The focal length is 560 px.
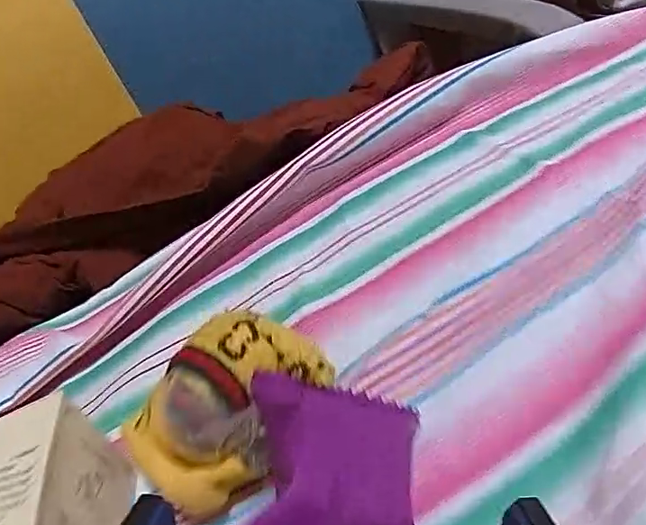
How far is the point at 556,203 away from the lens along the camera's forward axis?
0.234 m

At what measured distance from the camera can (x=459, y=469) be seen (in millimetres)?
156

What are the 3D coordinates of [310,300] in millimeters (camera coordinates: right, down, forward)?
(-6, 17, 247)

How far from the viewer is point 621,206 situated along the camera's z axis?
0.215 meters

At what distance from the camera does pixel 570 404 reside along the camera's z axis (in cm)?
15.7

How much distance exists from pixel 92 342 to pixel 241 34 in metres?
0.645

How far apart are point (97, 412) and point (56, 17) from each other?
0.719m

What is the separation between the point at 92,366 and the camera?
0.278m

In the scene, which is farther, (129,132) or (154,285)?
(129,132)

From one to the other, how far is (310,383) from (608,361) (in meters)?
0.097

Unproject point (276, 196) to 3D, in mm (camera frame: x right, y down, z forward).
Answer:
(-25, -36, 300)

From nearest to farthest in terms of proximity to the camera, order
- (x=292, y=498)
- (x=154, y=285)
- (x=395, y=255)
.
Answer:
(x=292, y=498) → (x=395, y=255) → (x=154, y=285)

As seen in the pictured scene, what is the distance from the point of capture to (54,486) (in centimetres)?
15.6

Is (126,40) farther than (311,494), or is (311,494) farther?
(126,40)

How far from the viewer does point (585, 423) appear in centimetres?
15.0

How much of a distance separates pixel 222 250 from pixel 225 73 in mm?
586

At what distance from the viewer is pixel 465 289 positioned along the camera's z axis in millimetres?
215

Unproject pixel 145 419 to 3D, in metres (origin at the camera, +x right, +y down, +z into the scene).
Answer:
(-0.064, 0.055, 0.186)

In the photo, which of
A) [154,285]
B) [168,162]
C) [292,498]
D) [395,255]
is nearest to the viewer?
[292,498]

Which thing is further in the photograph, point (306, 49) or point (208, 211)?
point (306, 49)

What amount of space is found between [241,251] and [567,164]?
0.175 meters

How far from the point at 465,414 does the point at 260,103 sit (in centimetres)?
73.2

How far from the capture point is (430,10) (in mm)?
640
